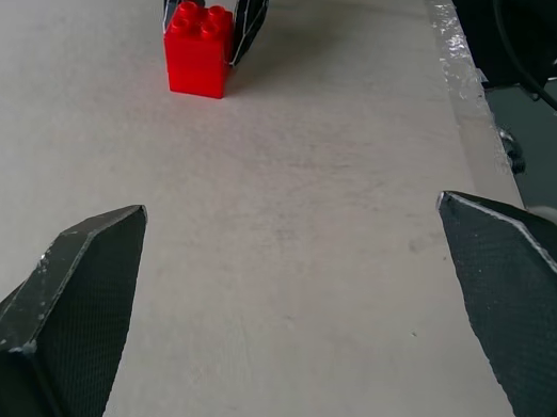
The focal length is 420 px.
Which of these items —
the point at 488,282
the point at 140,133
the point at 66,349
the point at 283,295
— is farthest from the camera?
the point at 140,133

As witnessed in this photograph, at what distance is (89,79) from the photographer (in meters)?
0.25

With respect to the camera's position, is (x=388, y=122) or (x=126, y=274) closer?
(x=126, y=274)

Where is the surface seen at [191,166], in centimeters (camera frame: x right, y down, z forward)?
(-4.5, -2.2, 21.7)

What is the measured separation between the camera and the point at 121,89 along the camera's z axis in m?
0.24

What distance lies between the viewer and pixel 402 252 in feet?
0.66

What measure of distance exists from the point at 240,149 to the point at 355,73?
9.8 centimetres

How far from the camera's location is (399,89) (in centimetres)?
26.4

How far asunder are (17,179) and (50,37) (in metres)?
0.12

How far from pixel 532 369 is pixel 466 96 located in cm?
23.2

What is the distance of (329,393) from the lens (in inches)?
6.42

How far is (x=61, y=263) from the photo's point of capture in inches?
2.61

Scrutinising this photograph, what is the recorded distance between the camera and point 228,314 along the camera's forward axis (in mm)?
177

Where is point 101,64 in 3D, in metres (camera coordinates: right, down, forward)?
(-0.111, -0.091, 0.254)

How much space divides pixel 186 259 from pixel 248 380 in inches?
2.29

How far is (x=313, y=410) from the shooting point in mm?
159

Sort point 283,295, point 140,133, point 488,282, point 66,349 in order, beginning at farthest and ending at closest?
point 140,133, point 283,295, point 488,282, point 66,349

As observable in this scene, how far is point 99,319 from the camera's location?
7.2 cm

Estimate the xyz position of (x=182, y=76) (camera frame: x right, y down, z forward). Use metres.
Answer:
(-0.054, -0.075, 0.234)

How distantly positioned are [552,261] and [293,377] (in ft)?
0.39

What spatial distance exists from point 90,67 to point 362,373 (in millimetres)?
230

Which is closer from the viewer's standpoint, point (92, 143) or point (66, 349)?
point (66, 349)
